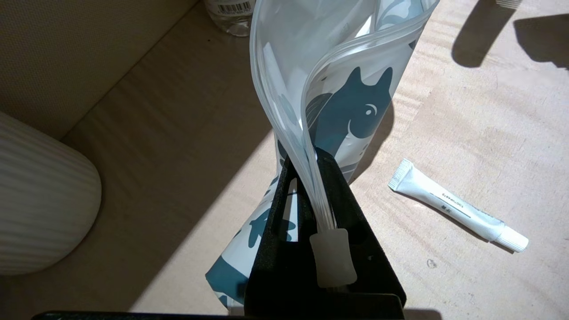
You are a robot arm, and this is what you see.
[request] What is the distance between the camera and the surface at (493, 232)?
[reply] approx. 15.4 cm
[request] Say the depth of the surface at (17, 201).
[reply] approx. 14.8 cm
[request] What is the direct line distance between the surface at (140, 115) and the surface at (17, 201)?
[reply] approx. 10.5 cm
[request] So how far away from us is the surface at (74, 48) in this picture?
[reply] approx. 20.9 cm
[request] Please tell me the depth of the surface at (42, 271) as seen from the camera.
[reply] approx. 19.5 cm
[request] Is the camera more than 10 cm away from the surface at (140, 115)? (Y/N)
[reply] Y
